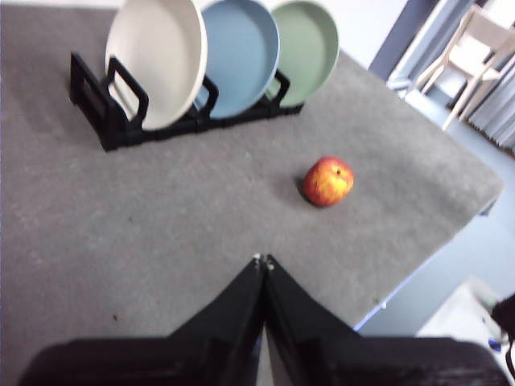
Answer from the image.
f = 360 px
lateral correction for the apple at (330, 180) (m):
0.10 right
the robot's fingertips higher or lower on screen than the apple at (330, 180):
lower
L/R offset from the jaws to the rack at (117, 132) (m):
0.20 left
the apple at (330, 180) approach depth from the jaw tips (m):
0.39
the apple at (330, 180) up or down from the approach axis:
down
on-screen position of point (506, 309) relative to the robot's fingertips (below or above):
below
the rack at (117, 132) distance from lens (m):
0.49
